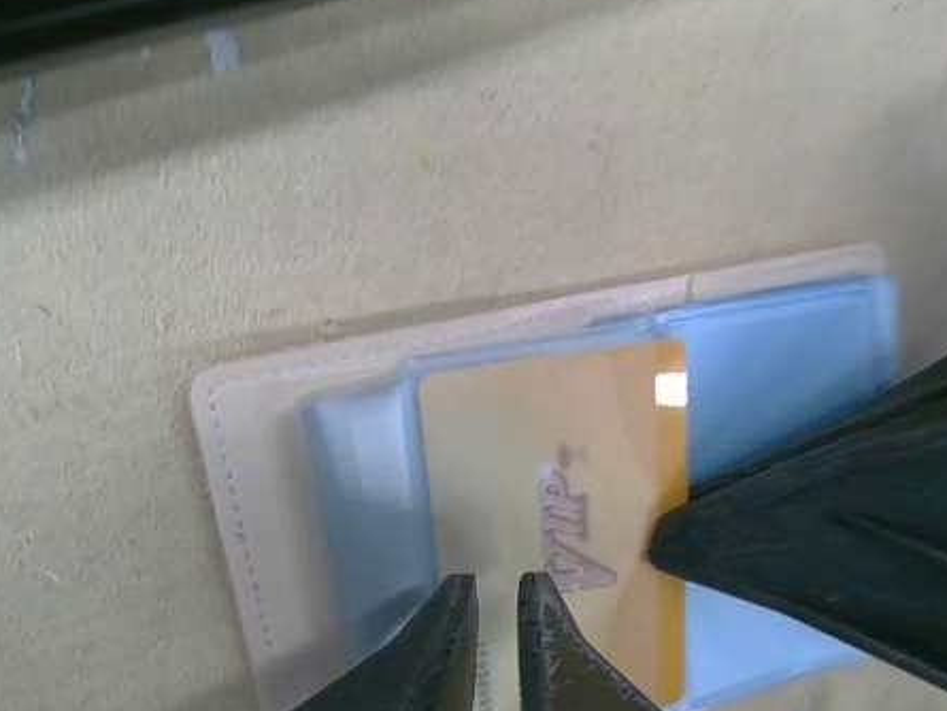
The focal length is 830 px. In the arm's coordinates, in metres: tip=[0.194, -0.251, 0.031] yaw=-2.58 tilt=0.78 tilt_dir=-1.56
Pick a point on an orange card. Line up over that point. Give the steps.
Orange card: pixel (565, 467)
Spot straight below the gripper: (461, 566)
Gap right in the picture ≈ 0.019 m
Gap up in the picture ≈ 0.020 m
Picture right, in the arm's axes = (cos(yaw), sin(yaw)) = (cos(-2.58), sin(-2.58)) = (-0.846, -0.533)
Picture up, in the arm's axes = (-sin(yaw), cos(yaw)) = (0.533, -0.846)
Move = gap right * picture right + gap up * picture up = 0.019 * (-0.846, -0.533) + 0.020 * (0.533, -0.846) = (-0.005, -0.027) m
Target = tip + move = (0.194, -0.251) + (-0.005, -0.027) = (0.189, -0.278) m
Distance to move = sqrt((-0.005)^2 + (-0.027)^2) = 0.027 m
Already lined up (within 0.02 m)? 0.027 >= 0.02, so no
